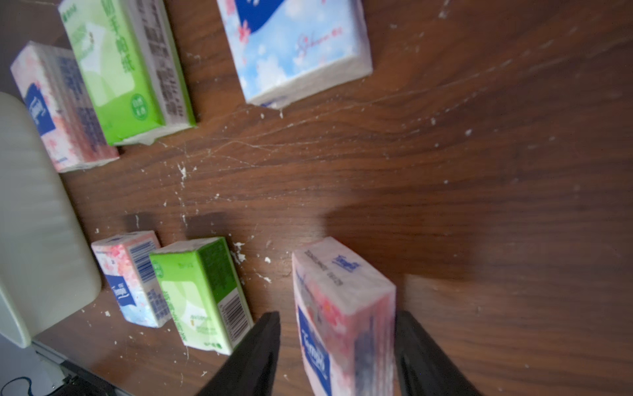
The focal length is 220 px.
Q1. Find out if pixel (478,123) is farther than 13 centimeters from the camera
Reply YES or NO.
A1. NO

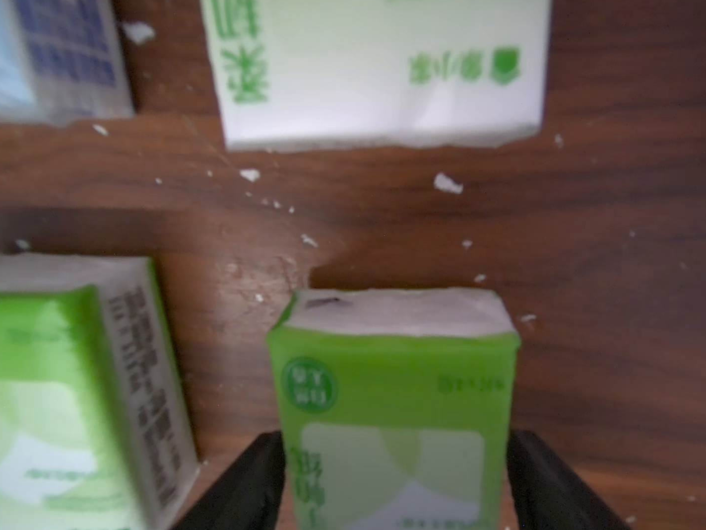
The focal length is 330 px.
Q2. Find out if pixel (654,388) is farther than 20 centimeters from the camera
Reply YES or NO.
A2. NO

